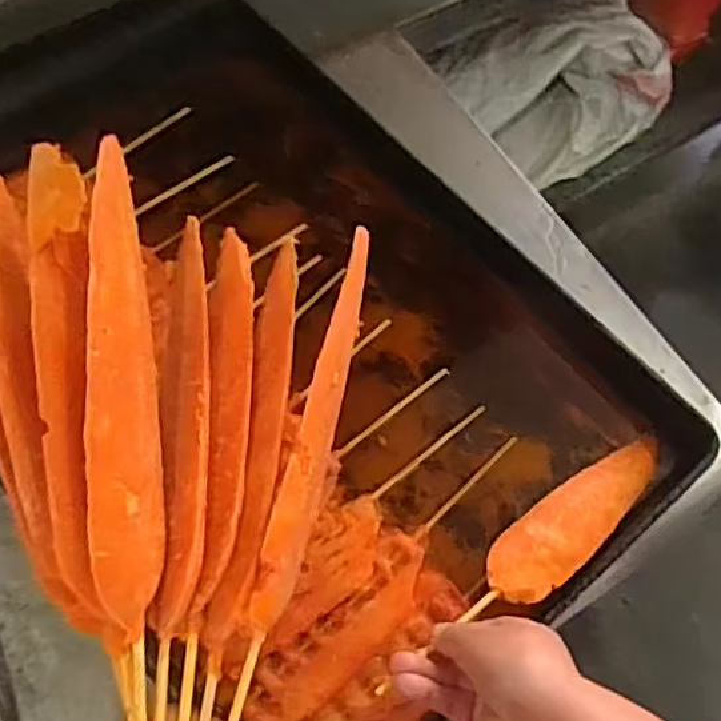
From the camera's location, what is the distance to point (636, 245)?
1.598m

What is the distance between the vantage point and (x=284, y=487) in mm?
345

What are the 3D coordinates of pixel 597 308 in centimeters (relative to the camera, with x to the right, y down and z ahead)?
(20.4, -4.2, 68.2)

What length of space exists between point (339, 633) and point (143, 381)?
0.913ft

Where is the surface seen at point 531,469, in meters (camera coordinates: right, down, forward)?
(0.132, 0.085, 0.606)

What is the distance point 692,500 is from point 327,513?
0.936 ft

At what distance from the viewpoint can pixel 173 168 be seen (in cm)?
76.1

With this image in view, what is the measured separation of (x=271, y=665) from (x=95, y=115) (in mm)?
504

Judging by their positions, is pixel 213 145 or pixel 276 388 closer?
pixel 276 388

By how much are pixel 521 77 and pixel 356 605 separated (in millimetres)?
909

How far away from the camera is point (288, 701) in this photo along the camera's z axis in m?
0.528

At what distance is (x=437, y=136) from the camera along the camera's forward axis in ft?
2.442

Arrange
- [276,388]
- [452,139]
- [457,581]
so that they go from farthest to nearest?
[452,139], [457,581], [276,388]

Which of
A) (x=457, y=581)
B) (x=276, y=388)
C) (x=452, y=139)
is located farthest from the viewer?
(x=452, y=139)

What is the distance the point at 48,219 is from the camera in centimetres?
34.7

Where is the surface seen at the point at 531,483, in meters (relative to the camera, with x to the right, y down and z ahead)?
(0.131, 0.094, 0.602)

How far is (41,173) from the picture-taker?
355 millimetres

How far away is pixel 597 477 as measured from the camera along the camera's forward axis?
0.573 metres

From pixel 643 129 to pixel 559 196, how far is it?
0.574 ft

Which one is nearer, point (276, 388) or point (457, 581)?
point (276, 388)

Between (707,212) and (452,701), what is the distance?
138.4cm

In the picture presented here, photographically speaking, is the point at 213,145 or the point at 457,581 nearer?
the point at 457,581

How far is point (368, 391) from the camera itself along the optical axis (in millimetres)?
649
